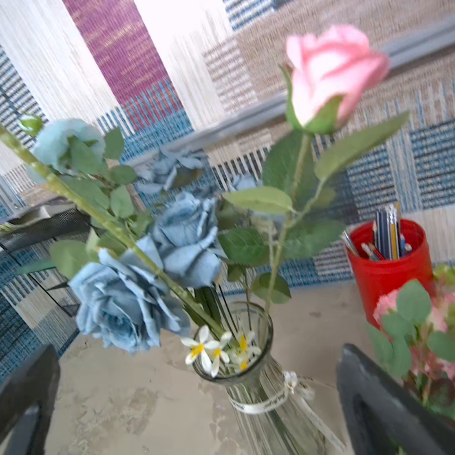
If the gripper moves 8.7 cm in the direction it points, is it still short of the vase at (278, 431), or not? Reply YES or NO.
YES.

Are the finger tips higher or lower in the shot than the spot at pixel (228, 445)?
Higher.

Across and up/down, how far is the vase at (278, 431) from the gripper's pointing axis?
Right by 8.4 cm; down by 28.3 cm.

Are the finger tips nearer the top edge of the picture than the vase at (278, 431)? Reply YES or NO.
YES.

